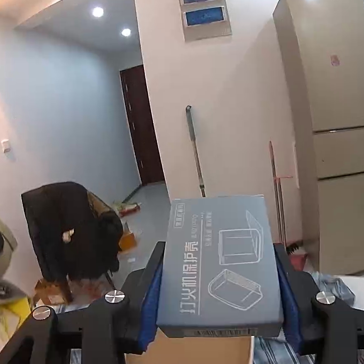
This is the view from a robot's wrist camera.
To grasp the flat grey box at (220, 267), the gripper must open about 4.4 centimetres.
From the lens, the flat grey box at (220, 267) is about 9.4 centimetres away.
